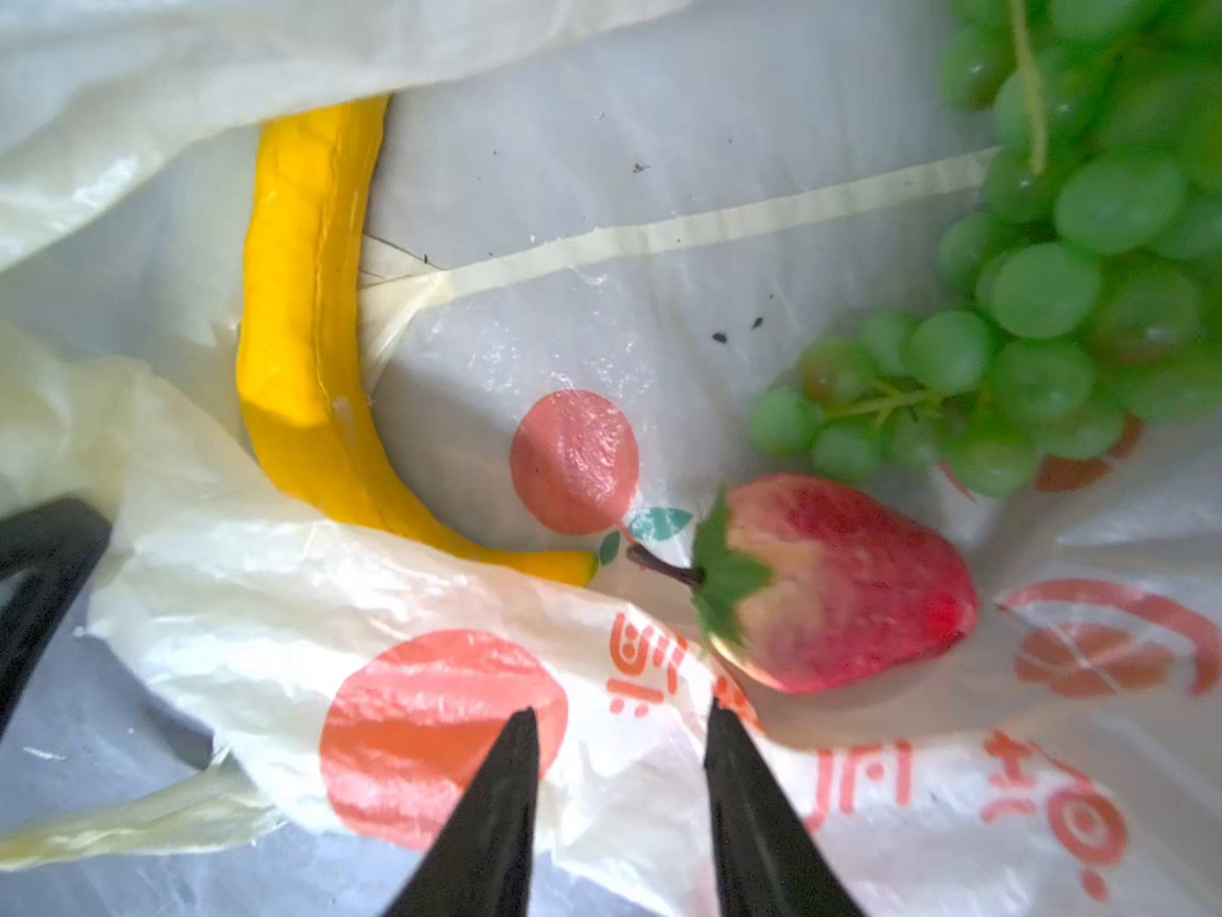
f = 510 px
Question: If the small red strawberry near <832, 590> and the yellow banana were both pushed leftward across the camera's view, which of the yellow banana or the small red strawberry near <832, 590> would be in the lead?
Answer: the yellow banana

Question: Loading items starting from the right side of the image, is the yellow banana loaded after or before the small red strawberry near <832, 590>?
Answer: after

